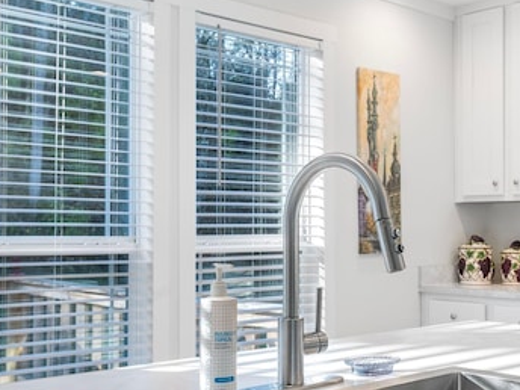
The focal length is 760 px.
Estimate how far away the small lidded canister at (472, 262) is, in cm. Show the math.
Edge pixels: (474, 234), (474, 284)
Physical span ≈ 28.9 cm
Span in pixels = 284 - 234 = 50 px
Depth = focal length × physical span / span in pixels = 760 × 28.9 / 50 = 439.3 cm
